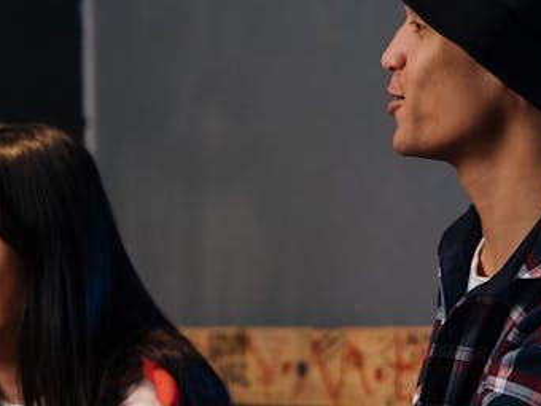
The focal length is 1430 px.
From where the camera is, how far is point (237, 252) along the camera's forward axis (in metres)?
3.57

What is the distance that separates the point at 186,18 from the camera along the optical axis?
12.3 feet

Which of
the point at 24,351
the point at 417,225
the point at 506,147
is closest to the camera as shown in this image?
the point at 506,147

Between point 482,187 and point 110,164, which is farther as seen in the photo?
point 110,164

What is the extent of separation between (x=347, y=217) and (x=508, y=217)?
1562 millimetres

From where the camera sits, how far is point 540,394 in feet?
4.73

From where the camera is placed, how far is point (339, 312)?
3.28m

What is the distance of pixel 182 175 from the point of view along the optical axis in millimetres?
3755

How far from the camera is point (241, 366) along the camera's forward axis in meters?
3.30

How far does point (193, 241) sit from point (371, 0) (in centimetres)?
86

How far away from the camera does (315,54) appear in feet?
11.0

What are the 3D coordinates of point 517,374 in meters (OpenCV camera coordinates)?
(0.25, 0.18, 1.47)

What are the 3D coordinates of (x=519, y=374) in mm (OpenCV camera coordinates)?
(254, 175, 1467)

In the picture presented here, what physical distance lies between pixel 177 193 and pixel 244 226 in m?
0.29

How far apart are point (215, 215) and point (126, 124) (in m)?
0.46

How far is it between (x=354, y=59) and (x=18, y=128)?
107cm

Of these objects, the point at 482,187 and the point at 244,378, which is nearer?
the point at 482,187

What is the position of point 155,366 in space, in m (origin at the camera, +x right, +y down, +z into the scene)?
(-0.18, 0.26, 2.28)

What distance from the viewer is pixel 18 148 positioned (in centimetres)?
233

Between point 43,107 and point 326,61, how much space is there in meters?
1.02

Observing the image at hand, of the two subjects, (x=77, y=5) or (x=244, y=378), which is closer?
(x=244, y=378)

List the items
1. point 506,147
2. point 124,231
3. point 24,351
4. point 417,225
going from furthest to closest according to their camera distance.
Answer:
point 124,231 → point 417,225 → point 24,351 → point 506,147

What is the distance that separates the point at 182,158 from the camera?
3.75m
